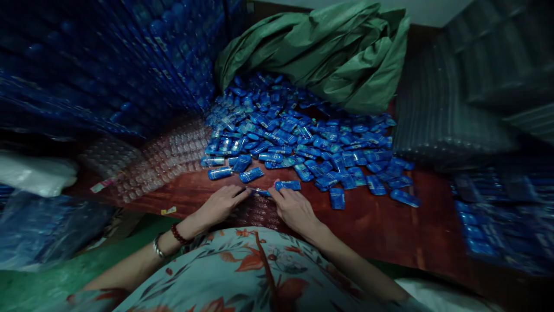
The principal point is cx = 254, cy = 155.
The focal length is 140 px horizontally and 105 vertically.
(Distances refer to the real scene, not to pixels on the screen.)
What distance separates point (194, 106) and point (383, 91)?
505 mm

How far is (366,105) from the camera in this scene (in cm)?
35.7

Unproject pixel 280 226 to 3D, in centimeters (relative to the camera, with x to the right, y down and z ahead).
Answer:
(6.7, 24.2, 34.8)

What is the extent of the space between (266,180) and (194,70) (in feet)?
1.395

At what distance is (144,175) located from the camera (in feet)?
1.268

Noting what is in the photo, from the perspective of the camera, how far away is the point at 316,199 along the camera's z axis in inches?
15.00

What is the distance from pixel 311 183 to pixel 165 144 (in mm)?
475

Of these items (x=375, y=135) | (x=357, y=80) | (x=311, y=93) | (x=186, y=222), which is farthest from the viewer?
(x=311, y=93)

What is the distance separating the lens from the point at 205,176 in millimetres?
404

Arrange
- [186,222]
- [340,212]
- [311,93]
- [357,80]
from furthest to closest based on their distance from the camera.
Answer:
[311,93], [340,212], [357,80], [186,222]

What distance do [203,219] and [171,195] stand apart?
0.174 meters

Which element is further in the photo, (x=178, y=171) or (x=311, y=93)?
(x=311, y=93)

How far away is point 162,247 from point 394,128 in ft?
2.502

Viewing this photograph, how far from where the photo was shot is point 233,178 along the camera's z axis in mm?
408

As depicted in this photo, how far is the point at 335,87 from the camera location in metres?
0.349

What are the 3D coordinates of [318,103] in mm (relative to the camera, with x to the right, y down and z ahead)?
(228, -243, 485)

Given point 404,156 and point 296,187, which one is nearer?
point 296,187

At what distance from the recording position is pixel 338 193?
14.59 inches

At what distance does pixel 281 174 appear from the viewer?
1.342 feet

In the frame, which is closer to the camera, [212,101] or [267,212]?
[267,212]

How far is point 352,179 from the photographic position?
1.283ft

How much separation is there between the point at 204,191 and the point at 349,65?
1.730ft

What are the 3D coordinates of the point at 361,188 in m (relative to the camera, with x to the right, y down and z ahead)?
(0.311, 0.128, 0.396)
